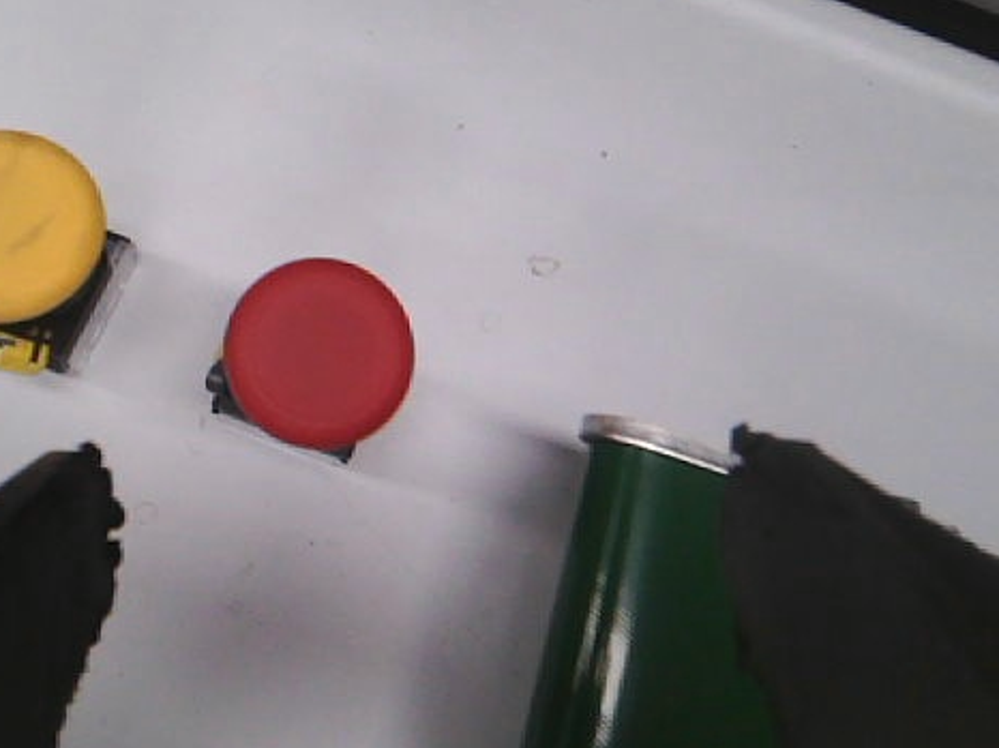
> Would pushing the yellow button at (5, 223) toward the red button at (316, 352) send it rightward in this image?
yes
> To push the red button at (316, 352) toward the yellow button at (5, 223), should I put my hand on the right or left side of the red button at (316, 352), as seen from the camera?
right
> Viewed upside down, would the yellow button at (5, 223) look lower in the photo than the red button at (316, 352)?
yes
